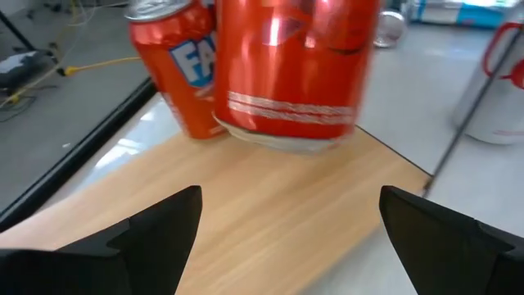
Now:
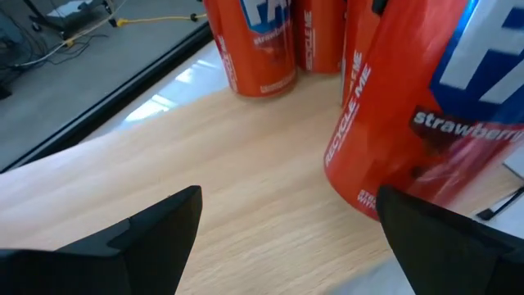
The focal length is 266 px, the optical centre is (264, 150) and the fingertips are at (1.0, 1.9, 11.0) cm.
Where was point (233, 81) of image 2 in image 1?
[184, 127]
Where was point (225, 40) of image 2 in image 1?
[170, 95]
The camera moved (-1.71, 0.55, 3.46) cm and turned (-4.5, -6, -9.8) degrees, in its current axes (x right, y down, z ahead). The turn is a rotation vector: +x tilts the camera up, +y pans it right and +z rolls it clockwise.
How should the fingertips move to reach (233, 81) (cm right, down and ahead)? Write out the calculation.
Same point in image 1: (184, 127)
Lens distortion: small
With the camera's turn undone = (184, 127) rotated by (4.5, 6, 9.8) degrees = (219, 96)
Parallax in y = 96 - 81 = 15 px
Pixels from centre = 96 - 150 = -54 px
Depth = (focal length * move down - pixels from centre * move ahead) / parallax = (266 * 0.55 - (-54) * 3.46) / 15 = (146.3 - (-186.84)) / 15 = 333.14 / 15 = 22.2 cm
Right of the camera = (x - centre x) * depth / focal length = (233 - 264) * 22.2 / 266 = -2.6 cm
Down from the camera = (y - centre y) * depth / focal length = (81 - 150) * 22.2 / 266 = -5.8 cm
Offset = (right, down, depth) - fingertips = (-2.6, -5.8, 22.2) - (1.0, 1.9, 11.0) = (-3.6, -7.7, 11.2) cm
Between the fingers? no
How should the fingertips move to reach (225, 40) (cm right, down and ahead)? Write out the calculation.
Same point in image 1: (170, 95)
Lens distortion: small
With the camera's turn undone = (170, 95) rotated by (4.5, 6, 9.8) degrees = (211, 62)
Parallax in y = 62 - 40 = 22 px
Pixels from centre = 62 - 150 = -88 px
Depth = (focal length * move down - pixels from centre * move ahead) / parallax = (266 * 0.55 - (-88) * 3.46) / 22 = (146.3 - (-304.48)) / 22 = 450.78 / 22 = 20.5 cm
Right of the camera = (x - centre x) * depth / focal length = (225 - 264) * 20.5 / 266 = -3.0 cm
Down from the camera = (y - centre y) * depth / focal length = (40 - 150) * 20.5 / 266 = -8.5 cm
Offset = (right, down, depth) - fingertips = (-3.0, -8.5, 20.5) - (1.0, 1.9, 11.0) = (-4.0, -10.4, 9.5) cm
Between the fingers? no
